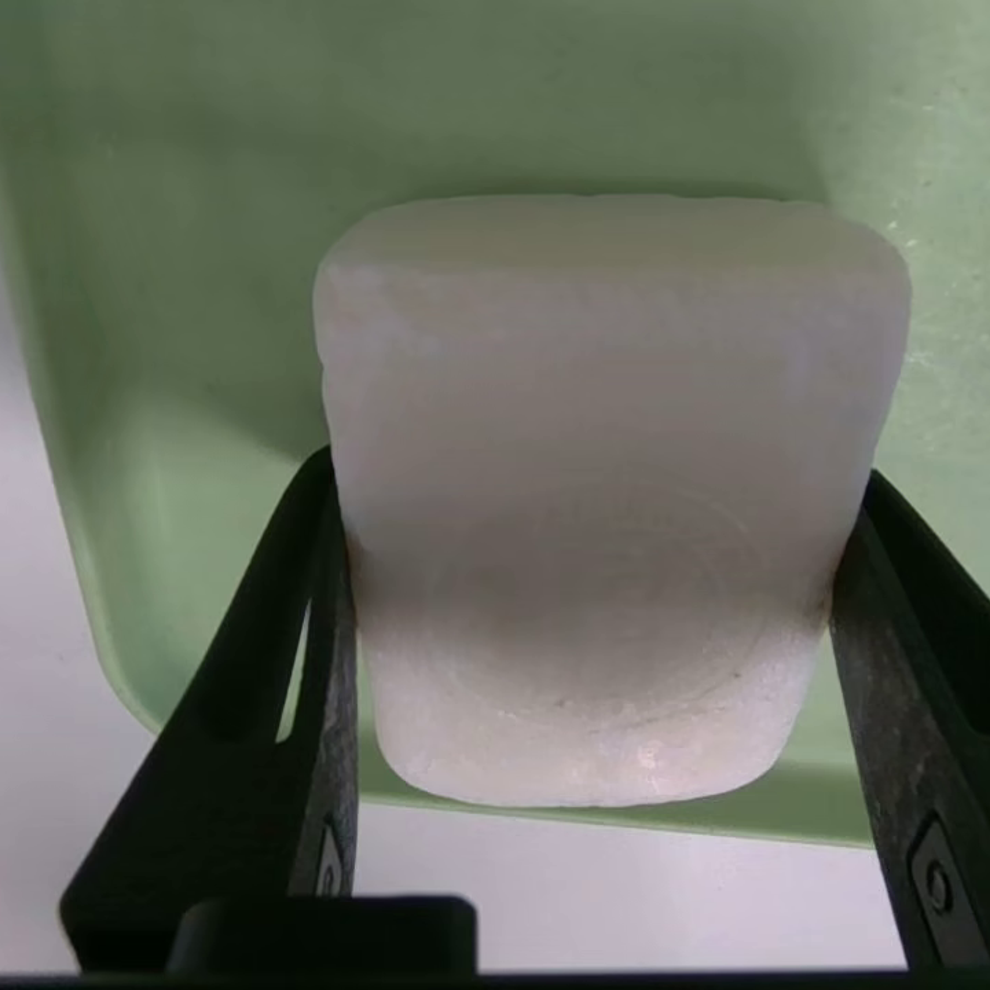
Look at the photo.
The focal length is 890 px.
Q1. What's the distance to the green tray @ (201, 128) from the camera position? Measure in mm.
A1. about 100 mm

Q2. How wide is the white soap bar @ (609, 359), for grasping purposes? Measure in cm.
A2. about 6.2 cm

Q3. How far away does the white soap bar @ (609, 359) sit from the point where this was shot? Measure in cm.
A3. about 9.5 cm

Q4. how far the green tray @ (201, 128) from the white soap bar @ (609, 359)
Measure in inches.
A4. about 2.1 in

